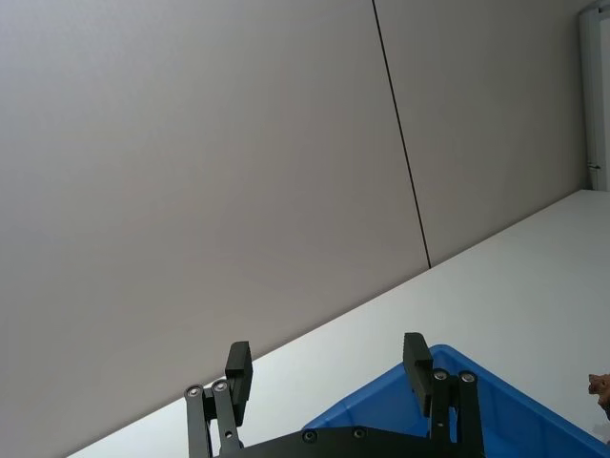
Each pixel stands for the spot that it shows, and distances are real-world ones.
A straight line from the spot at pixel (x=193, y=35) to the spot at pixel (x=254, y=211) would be 241 mm long.
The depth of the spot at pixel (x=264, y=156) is 534 mm.
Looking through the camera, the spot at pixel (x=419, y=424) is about 375 mm away.
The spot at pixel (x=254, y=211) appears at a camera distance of 541 mm.
